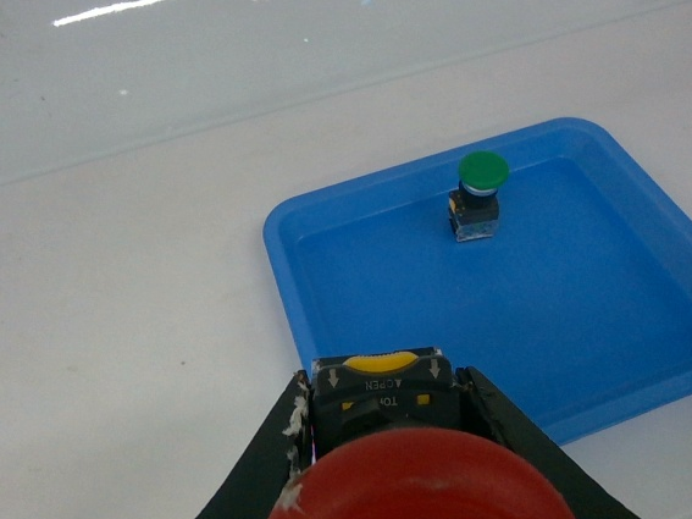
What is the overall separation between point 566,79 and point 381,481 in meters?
0.602

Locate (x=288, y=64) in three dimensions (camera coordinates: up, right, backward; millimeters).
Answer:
(219, -65, -557)

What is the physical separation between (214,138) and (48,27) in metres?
0.182

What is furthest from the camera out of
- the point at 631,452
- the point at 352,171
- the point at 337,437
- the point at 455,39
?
the point at 455,39

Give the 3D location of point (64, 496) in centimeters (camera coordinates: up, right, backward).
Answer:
(-17.0, -20.2, -34.4)

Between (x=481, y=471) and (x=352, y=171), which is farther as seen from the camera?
(x=352, y=171)

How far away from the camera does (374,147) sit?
0.516 m

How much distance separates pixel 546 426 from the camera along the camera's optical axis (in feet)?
1.029

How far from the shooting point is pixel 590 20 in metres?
0.622

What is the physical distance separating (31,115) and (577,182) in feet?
1.822

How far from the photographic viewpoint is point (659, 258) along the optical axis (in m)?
0.408

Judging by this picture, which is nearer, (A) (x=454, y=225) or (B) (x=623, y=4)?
(A) (x=454, y=225)

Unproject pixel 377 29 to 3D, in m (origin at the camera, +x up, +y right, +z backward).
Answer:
(0.260, 0.036, -0.563)

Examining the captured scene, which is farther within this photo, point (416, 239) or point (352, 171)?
point (352, 171)

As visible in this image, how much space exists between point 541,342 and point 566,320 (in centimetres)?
3.0

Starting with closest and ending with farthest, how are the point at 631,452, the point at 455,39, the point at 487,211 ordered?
the point at 631,452
the point at 487,211
the point at 455,39

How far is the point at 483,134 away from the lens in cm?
51.5

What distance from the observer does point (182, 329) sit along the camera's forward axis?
409 millimetres

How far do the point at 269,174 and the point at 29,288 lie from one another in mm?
248

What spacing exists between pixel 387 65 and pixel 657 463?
0.479 m

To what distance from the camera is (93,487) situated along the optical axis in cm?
34.5

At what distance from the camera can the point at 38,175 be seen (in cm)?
53.6

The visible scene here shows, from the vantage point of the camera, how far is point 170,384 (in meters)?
0.384
